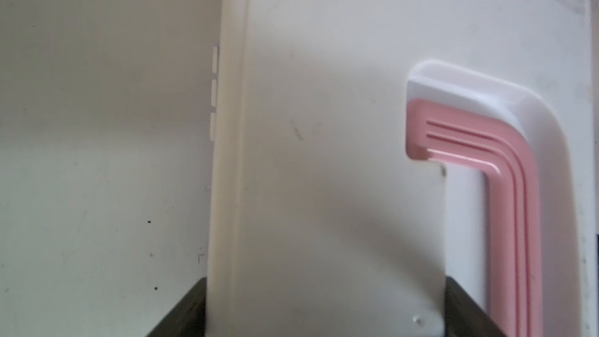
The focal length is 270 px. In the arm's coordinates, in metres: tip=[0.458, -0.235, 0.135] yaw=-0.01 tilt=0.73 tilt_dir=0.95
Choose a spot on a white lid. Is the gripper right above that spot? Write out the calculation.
White lid: at (337, 66)
Spot straight below the gripper: (249, 231)
Error right in the image ≈ -0.006 m (measured in the arm's xy plane; from this camera angle, the point appears right of the landing spot)
Error up in the image ≈ 0.070 m
Image right, in the arm's axes = (cos(yaw), sin(yaw)) = (cos(-0.01), sin(-0.01)) = (1.000, -0.010)
Image up, in the arm's axes = (-sin(yaw), cos(yaw)) = (0.010, 1.000)
Move = error right × image right + error up × image up = -0.006 × (1.000, -0.010) + 0.070 × (0.010, 1.000) = (-0.005, 0.070) m
Target = tip + move = (0.458, -0.235) + (-0.005, 0.070) = (0.453, -0.165) m
Distance to move = √((-0.005)² + 0.070²) = 0.070 m
Lined up (within 0.02 m)? 0.070 ≥ 0.02, so no
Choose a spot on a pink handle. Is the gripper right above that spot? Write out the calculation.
Pink handle: at (520, 192)
Spot straight below the gripper: (249, 231)
Error right in the image ≈ 0.068 m
Error up in the image ≈ 0.034 m
Image right, in the arm's axes = (cos(yaw), sin(yaw)) = (cos(-0.01), sin(-0.01)) = (1.000, -0.010)
Image up, in the arm's axes = (-sin(yaw), cos(yaw)) = (0.010, 1.000)
Move = error right × image right + error up × image up = 0.068 × (1.000, -0.010) + 0.034 × (0.010, 1.000) = (0.068, 0.033) m
Target = tip + move = (0.458, -0.235) + (0.068, 0.033) = (0.526, -0.202) m
Distance to move = √(0.068² + 0.033²) = 0.076 m
Lined up (within 0.02 m)? 0.076 ≥ 0.02, so no
